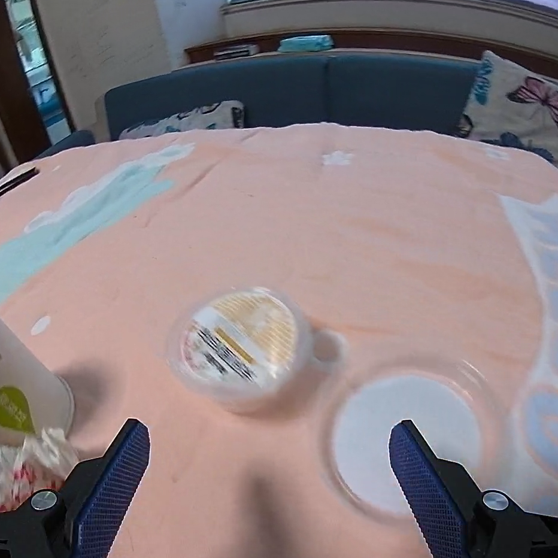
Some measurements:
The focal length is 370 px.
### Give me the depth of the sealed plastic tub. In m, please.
0.176 m

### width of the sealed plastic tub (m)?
0.064 m

